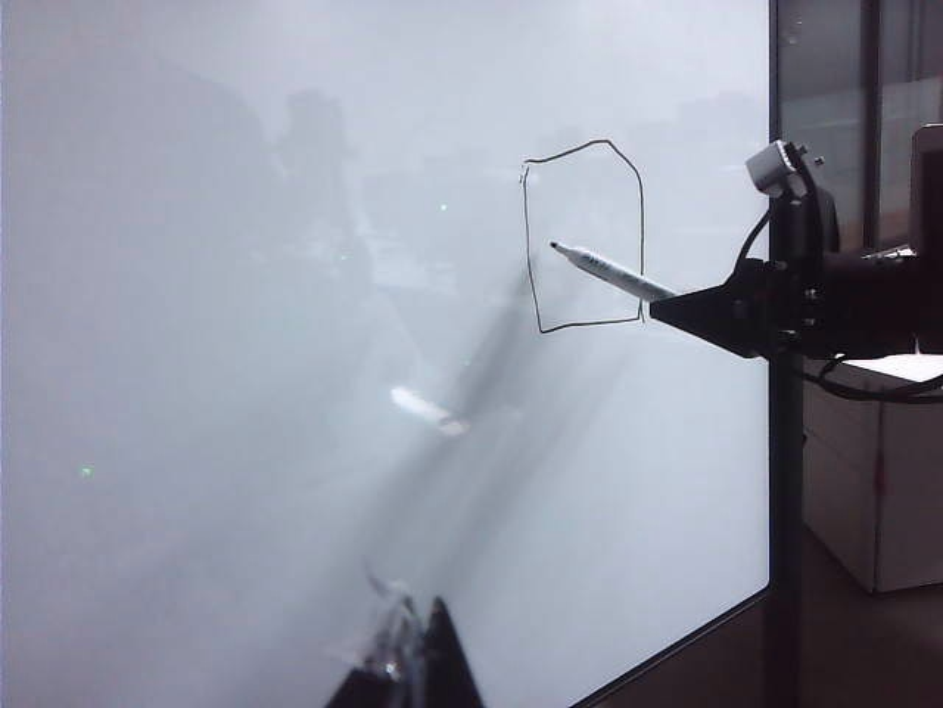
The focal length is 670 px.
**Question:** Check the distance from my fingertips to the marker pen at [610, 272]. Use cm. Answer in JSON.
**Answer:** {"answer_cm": 42.0}

